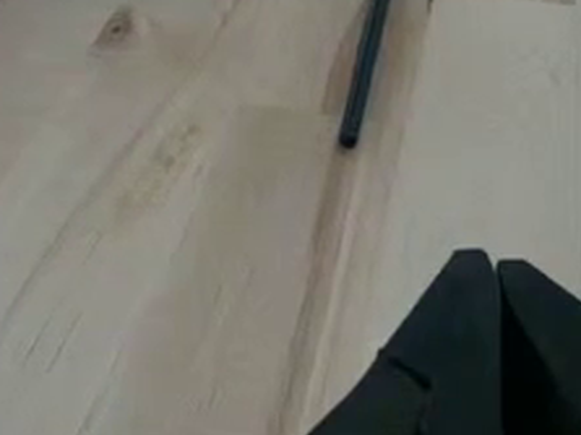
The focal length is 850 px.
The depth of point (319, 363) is 17 cm.
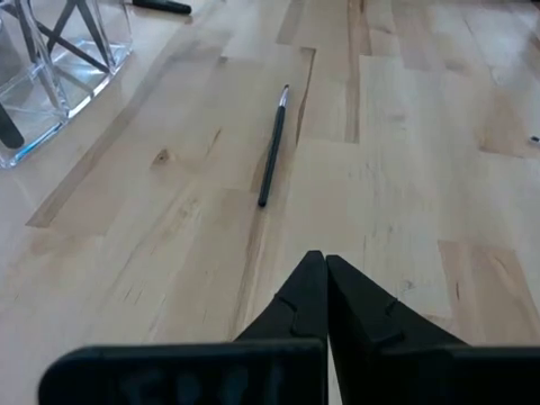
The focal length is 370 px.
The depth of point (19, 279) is 17 cm.
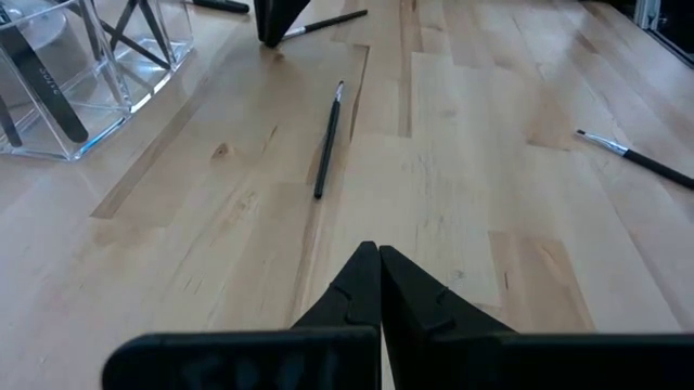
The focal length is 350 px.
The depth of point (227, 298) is 16 cm.
